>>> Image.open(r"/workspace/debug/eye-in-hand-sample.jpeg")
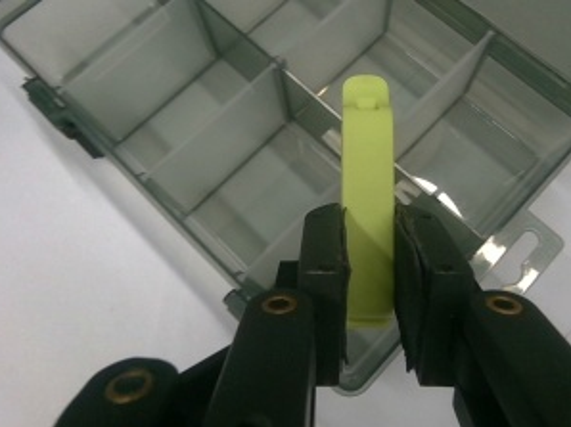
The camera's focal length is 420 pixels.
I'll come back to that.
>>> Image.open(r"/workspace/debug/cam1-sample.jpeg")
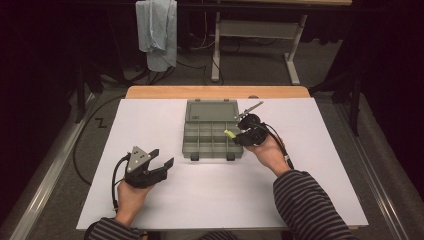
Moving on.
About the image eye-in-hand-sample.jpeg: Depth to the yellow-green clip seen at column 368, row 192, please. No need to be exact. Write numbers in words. Ten centimetres.
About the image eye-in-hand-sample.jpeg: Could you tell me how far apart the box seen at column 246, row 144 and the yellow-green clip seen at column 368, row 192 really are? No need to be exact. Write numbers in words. Nine centimetres.
